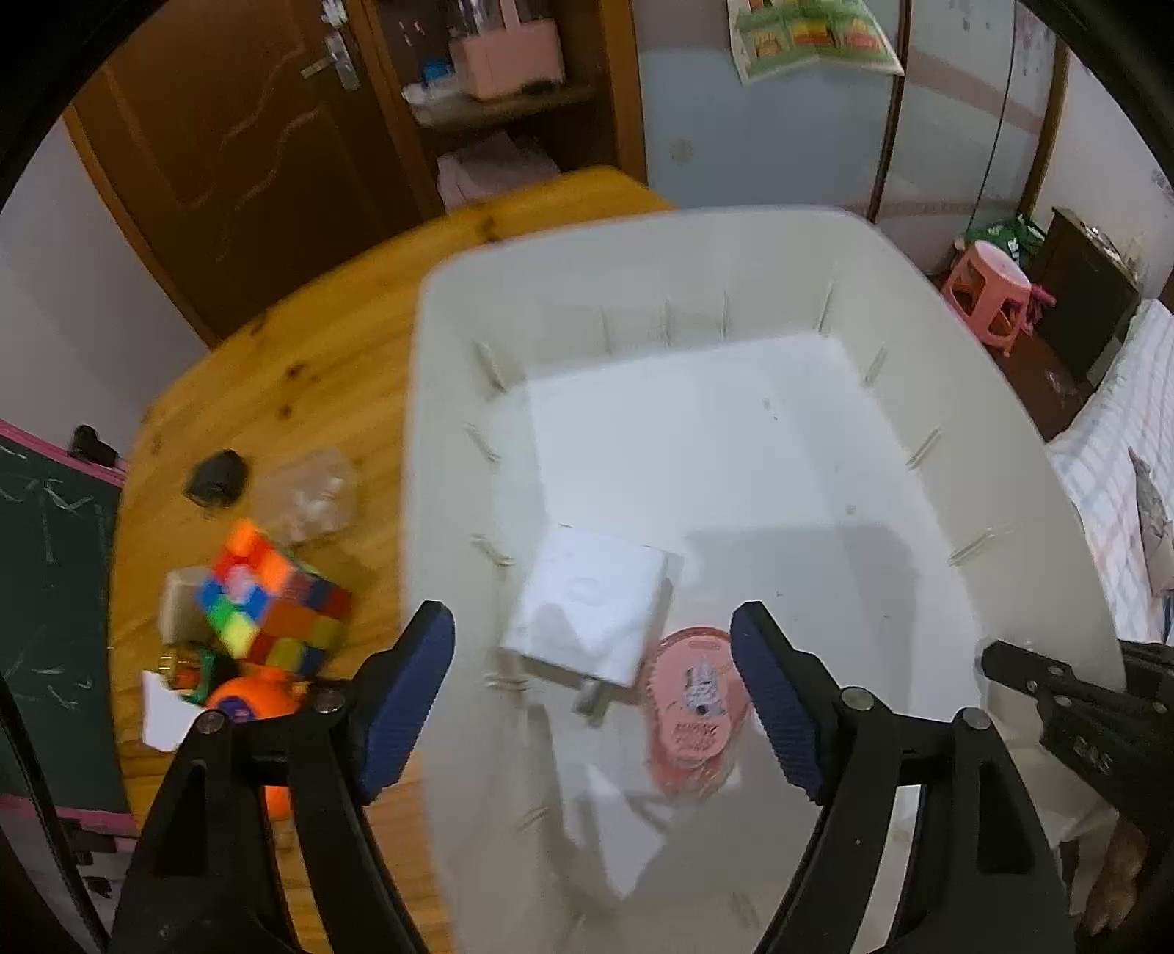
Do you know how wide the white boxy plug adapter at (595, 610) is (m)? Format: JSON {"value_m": 0.052}
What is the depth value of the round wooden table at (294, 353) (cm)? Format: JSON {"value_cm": 33.7}
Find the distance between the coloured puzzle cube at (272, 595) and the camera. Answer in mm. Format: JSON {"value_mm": 164}
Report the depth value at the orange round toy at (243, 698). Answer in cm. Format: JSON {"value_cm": 16.0}
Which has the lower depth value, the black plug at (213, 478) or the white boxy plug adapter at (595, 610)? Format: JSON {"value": "white boxy plug adapter"}
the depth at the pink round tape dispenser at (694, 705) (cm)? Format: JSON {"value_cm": 15.7}
